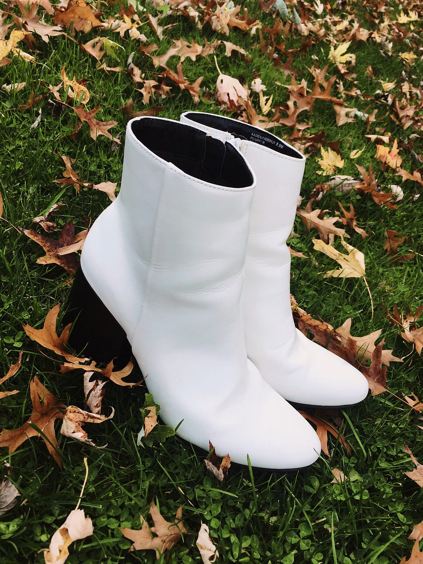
**Question:** Can you tell how far pixel <34, 221> is from the camera?
(A) 30.3 centimetres
(B) 205.0 centimetres
(C) 57.3 centimetres
(D) 108.4 centimetres
**Answer:** (C) 57.3 centimetres

**Question:** Say the depth of the fallen leaf located at <366, 344>.
(A) 118.3 centimetres
(B) 61.2 centimetres
**Answer:** (B) 61.2 centimetres

**Question:** Check which of pixel <344, 452> and pixel <208, 289> is farther from the camera.
(A) pixel <344, 452>
(B) pixel <208, 289>
**Answer:** (A) pixel <344, 452>

**Question:** I'm wondering how far the black block heel located at <94, 326> is from pixel <38, 481>.
(A) 11.8 centimetres
(B) 20.9 centimetres
**Answer:** (A) 11.8 centimetres

**Question:** How much is the distance from the fallen leaf located at <366, 344> to pixel <344, 452>?
(A) 18.2 centimetres
(B) 26.5 centimetres
(C) 12.4 centimetres
(D) 38.7 centimetres
**Answer:** (C) 12.4 centimetres

**Question:** What's the camera depth reading for the black block heel?
(A) 27.2 centimetres
(B) 47.9 centimetres
**Answer:** (B) 47.9 centimetres

